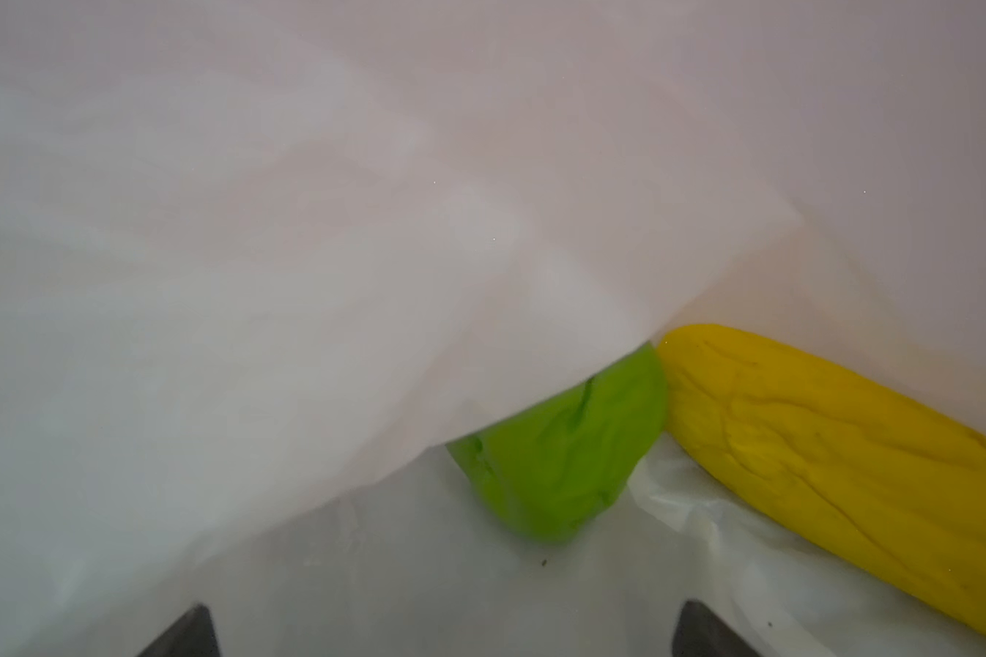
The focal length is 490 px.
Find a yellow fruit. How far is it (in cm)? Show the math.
Location: (850, 463)
Opposite edges: (840, 556), (921, 404)
Apparent size = sqrt((921 - 840)^2 + (556 - 404)^2) = 172 px
Actual size: about 4.8 cm
Depth = focal length * actual size / apparent size = 490 * 4.8 / 172 = 13.7 cm
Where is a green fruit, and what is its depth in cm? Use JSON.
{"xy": [548, 466], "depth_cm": 14.5}
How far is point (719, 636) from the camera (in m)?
0.08
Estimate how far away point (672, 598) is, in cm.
15.7
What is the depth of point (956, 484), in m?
0.13
